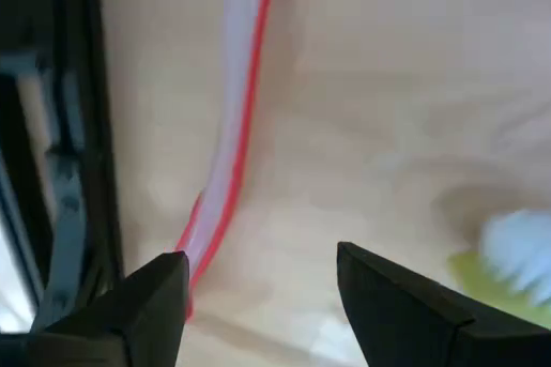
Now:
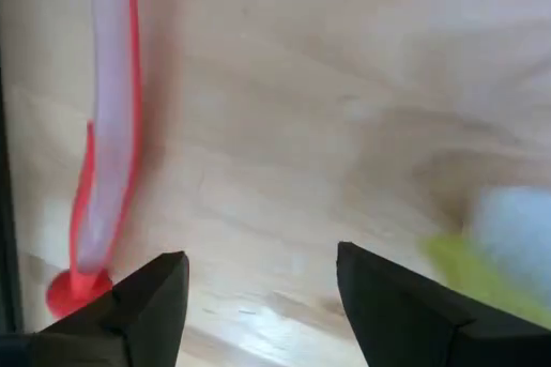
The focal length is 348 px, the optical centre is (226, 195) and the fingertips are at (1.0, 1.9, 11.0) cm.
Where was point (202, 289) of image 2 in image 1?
[272, 303]
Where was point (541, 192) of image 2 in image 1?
[540, 213]
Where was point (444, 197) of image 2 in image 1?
[460, 222]
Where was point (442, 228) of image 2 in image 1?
[459, 246]
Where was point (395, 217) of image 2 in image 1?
[420, 239]
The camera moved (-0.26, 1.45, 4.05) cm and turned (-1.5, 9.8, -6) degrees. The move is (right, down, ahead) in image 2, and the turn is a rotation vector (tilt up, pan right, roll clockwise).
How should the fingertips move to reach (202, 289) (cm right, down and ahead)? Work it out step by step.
Match in image 1: (272, 303)
Lens distortion: small
With the camera's turn undone = (272, 303) rotated by (1.5, -9.8, 6) degrees = (201, 294)
Shift in y = 294 − 289 = 5 px, too small to triangulate
Estimated depth ≈ 17.4 cm
Right of the camera = (x − centre x) × depth / focal length = (202 − 226) × 17.4 / 348 = -1.2 cm
Down from the camera = (y − centre y) × depth / focal length = (289 − 195) × 17.4 / 348 = 4.7 cm
From the fingertips = (right, down, depth) − fingertips = (-1.2, 4.7, 17.4) − (1.0, 1.9, 11.0) = (-2.2, 2.8, 6.4) cm
Would closing now pinch that exact spot? no
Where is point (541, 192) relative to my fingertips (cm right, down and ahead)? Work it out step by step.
Match in image 1: (540, 213)
Lens distortion: small
With the camera's turn undone = (540, 213) rotated by (1.5, -9.8, 6) degrees = (443, 228)
Shift in x = 443 − 541 = -98 px
Pixels from centre = 443 − 226 = 217 px
Depth = (focal length × move right − pixels from centre × move ahead) / shift = (348 × (-0.26) − 217 × 4.05) / (-98) = (-90.48 − 878.85) / (-98) = -969.33 / (-98) = 9.9 cm
Right of the camera = (x − centre x) × depth / focal length = (541 − 226) × 9.9 / 348 = 9.0 cm
Down from the camera = (y − centre y) × depth / focal length = (192 − 195) × 9.9 / 348 = -0.1 cm
From the fingertips = (right, down, depth) − fingertips = (9.0, -0.1, 9.9) − (1.0, 1.9, 11.0) = (8.0, -2.0, -1.1) cm
Would closing now pinch that exact spot? no
